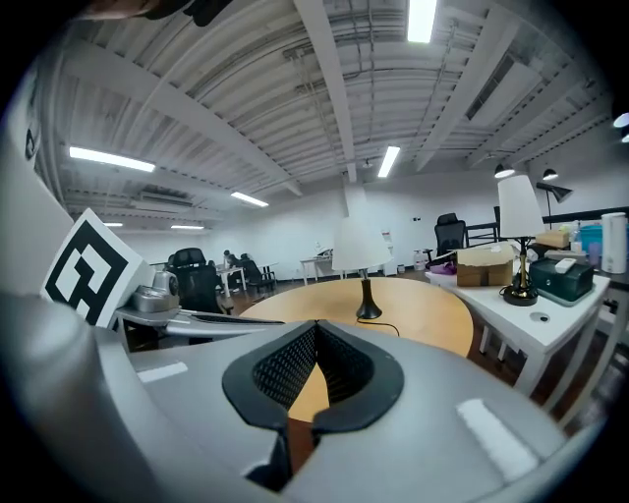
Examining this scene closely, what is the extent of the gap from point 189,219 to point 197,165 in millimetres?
3239

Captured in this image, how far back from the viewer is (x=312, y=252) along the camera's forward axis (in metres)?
4.436

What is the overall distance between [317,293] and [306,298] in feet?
0.290

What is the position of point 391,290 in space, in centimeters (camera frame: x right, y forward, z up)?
(39.5, 71.6, -22.5)

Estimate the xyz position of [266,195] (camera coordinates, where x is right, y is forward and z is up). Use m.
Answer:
(-1.661, 4.654, 1.760)

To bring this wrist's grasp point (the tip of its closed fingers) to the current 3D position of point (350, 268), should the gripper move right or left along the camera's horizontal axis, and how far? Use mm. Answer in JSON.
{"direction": "right", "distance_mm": 108}

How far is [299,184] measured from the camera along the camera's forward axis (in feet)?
14.012

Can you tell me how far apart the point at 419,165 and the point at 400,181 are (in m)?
0.667

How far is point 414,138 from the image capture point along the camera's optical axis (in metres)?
2.352

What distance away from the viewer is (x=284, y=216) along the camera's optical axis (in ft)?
14.959

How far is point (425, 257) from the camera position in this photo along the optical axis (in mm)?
3401

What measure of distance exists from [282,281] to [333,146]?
4.009 metres

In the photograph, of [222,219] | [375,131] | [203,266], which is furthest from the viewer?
[222,219]

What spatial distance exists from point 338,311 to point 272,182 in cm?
408.0

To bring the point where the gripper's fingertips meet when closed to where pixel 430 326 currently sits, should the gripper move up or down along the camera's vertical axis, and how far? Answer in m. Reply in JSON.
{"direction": "down", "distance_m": 0.179}

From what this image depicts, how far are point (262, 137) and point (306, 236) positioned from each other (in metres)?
2.878

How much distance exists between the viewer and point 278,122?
182.4 cm

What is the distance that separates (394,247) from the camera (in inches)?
142.99

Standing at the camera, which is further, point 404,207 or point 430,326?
point 404,207

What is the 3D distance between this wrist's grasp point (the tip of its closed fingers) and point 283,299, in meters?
0.819

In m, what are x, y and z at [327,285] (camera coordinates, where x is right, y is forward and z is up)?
(0.079, 1.027, -0.268)

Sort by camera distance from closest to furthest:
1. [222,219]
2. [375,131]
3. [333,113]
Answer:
[333,113]
[375,131]
[222,219]

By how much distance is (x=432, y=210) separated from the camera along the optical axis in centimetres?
341.0

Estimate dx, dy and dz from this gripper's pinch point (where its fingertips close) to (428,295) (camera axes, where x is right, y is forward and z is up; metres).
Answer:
(0.501, 0.438, -0.157)

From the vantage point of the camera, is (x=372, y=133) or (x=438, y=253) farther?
(x=372, y=133)

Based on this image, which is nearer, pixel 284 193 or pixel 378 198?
pixel 378 198

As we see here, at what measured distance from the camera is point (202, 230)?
5.190 meters
